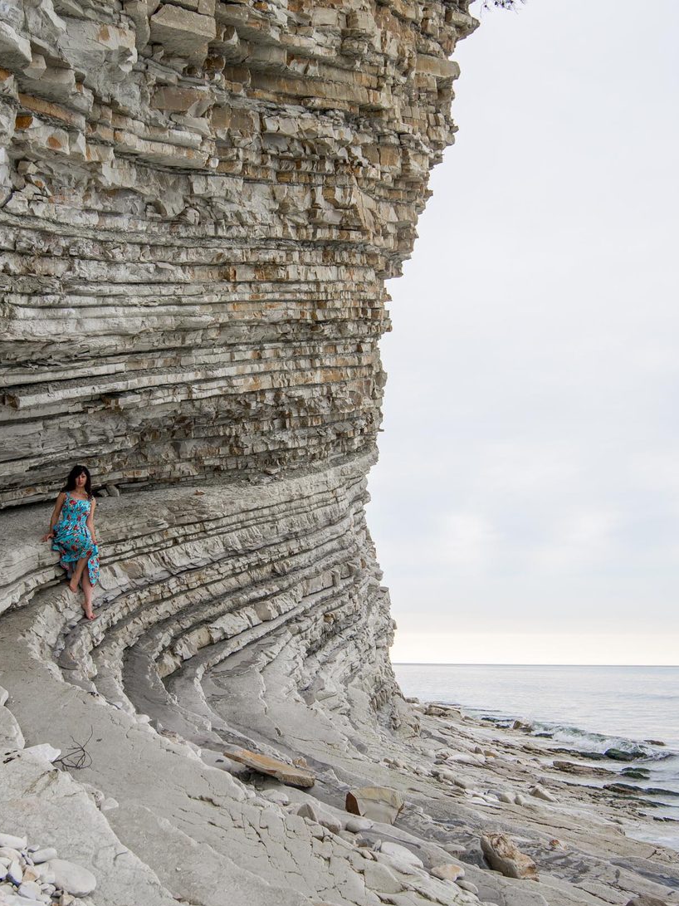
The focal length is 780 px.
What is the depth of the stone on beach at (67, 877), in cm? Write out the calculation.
Edges: (45, 863), (95, 888)
Actual size: about 23.3 cm
Size in the image = sqrt((95 - 45)^2 + (888 - 863)^2) = 56 px
Depth = focal length * actual size / size in the image = 780 * 23.3 / 56 = 324.5 cm
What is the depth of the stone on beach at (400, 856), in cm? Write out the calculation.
Edges: (379, 843), (423, 867)
Actual size: about 30.3 cm
Size in the image = sqrt((423 - 379)^2 + (867 - 843)^2) = 50 px
Depth = focal length * actual size / size in the image = 780 * 30.3 / 50 = 472.7 cm
